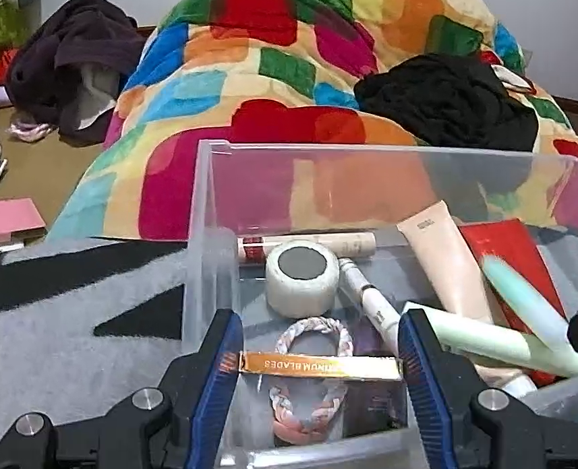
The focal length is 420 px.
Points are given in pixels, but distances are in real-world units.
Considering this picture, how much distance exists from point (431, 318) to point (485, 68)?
71.0cm

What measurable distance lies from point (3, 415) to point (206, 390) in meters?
0.150

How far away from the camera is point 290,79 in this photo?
61.7 cm

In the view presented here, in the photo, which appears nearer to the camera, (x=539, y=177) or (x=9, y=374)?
(x=9, y=374)

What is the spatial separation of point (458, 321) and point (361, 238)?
0.280ft

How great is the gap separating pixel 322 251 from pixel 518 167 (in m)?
0.143

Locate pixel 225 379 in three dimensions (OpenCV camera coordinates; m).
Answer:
(-0.016, 0.036, 0.099)

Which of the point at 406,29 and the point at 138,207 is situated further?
the point at 406,29

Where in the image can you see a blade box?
[321, 364]

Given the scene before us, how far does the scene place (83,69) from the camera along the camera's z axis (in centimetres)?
72.5

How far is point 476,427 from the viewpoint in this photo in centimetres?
7.0

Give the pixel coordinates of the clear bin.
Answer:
(215,213)

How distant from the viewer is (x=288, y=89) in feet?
1.950

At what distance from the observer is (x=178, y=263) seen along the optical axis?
0.789 feet

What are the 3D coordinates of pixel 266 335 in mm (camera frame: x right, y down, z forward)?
(-12, 52, 212)

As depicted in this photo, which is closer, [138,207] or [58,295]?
[58,295]

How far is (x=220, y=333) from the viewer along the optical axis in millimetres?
108

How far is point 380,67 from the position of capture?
2.443ft

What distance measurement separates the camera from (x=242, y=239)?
0.799ft
